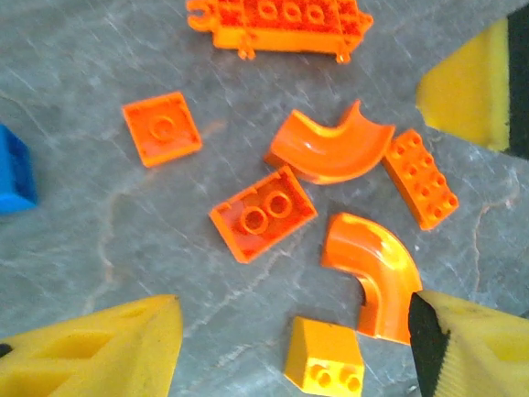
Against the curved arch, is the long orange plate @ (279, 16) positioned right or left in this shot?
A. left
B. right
A
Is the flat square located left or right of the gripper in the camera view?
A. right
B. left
B
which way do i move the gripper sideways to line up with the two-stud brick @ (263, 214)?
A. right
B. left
B
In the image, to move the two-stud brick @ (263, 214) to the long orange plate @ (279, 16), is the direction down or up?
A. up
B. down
A
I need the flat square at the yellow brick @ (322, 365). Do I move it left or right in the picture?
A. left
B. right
B
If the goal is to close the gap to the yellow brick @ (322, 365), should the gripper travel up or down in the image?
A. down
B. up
A
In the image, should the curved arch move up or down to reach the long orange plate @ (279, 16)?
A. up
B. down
A
